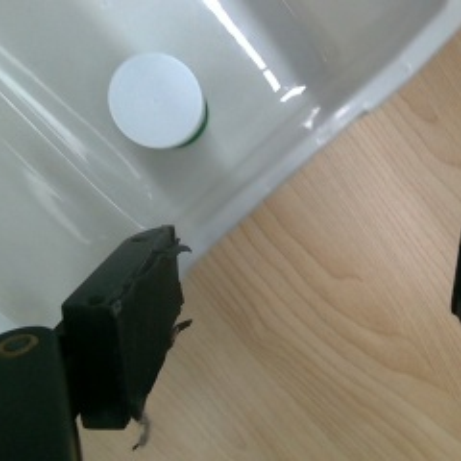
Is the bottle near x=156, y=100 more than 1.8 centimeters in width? yes
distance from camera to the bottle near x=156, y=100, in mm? 180 millimeters
